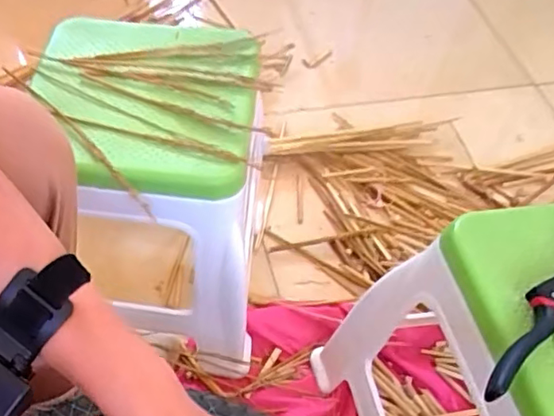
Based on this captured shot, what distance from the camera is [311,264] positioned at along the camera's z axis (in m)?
0.90

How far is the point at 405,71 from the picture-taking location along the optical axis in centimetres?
118.5

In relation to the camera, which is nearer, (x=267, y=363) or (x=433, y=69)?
(x=267, y=363)

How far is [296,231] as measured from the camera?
0.94m

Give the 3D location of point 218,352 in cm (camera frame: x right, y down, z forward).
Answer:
(-7.6, 18.6, 72.1)

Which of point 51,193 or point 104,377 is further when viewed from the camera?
point 51,193

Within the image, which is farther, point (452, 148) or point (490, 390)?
point (452, 148)

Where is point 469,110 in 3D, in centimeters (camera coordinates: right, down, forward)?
(32.7, -16.3, 116.0)

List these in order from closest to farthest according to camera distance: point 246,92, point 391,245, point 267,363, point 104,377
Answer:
point 104,377 < point 246,92 < point 267,363 < point 391,245

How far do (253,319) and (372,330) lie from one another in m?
0.21

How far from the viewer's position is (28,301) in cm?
28.3

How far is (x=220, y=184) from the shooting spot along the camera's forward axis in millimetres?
539

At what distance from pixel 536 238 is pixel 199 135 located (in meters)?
0.30

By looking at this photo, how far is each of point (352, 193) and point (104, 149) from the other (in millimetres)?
527

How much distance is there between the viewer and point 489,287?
494mm

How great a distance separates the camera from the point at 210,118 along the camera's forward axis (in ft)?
1.93

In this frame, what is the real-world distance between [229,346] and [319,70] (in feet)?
2.26

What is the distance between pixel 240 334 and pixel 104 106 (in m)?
0.30

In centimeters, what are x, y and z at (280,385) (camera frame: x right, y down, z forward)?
(0.4, 23.4, 74.7)

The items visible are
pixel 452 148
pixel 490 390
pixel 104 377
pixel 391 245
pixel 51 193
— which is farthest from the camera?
pixel 452 148

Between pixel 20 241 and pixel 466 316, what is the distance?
36.3 centimetres

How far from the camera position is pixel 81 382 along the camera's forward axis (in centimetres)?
28.9

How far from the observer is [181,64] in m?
0.64
